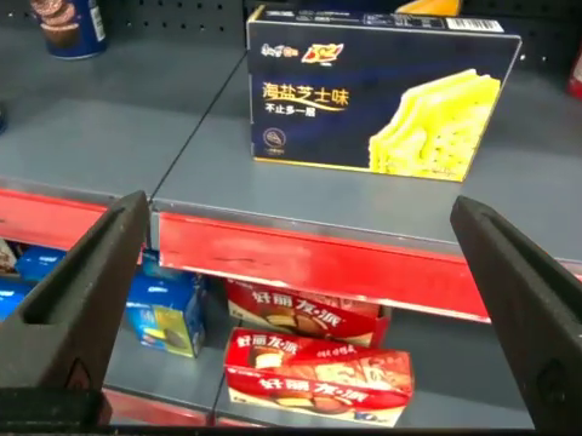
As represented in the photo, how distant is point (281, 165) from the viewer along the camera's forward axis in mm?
316

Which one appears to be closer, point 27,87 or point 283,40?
point 283,40

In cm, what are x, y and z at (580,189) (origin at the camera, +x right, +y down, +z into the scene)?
(22.1, -2.2, 30.9)

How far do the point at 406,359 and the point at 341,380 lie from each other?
0.098m

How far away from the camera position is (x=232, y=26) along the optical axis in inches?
18.79

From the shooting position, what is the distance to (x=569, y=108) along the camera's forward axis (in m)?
0.399

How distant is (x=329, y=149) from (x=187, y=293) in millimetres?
356

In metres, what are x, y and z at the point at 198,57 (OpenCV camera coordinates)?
(-0.107, -0.185, 0.453)

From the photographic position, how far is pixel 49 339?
70 mm

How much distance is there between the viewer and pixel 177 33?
1.601ft

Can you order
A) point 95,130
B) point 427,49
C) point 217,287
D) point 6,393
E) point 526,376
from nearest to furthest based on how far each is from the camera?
point 6,393 < point 526,376 < point 427,49 < point 95,130 < point 217,287

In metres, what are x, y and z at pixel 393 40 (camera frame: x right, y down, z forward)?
(0.066, -0.115, 0.257)

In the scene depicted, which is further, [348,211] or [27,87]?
[27,87]

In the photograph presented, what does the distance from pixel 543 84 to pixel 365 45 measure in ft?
0.948

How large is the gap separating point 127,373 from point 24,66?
17.90 inches

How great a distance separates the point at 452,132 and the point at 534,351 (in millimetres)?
231

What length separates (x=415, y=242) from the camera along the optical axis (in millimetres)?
266

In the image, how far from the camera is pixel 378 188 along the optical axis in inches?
11.90

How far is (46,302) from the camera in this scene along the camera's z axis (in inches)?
3.10

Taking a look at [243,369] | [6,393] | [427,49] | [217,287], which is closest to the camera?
[6,393]

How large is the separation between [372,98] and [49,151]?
26.2 cm

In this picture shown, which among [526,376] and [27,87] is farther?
[27,87]

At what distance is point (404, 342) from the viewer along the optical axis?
0.675 metres
